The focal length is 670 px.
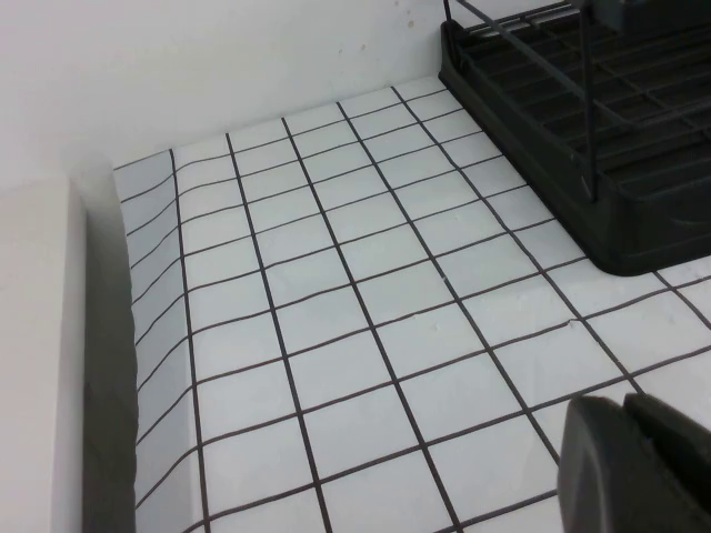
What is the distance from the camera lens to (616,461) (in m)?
0.090

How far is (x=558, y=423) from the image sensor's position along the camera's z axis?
1.270ft

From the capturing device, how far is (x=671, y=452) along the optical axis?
0.308 ft

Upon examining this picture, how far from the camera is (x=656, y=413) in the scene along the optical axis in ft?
0.342

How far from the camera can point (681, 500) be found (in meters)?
0.082
